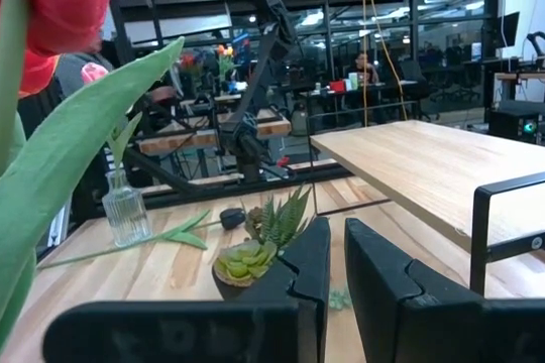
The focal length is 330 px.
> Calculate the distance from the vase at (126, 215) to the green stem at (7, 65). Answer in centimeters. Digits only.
56.2
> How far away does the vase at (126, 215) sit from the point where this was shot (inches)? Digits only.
22.2
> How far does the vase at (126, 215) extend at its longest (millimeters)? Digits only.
130
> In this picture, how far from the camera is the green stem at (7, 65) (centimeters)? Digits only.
7.0
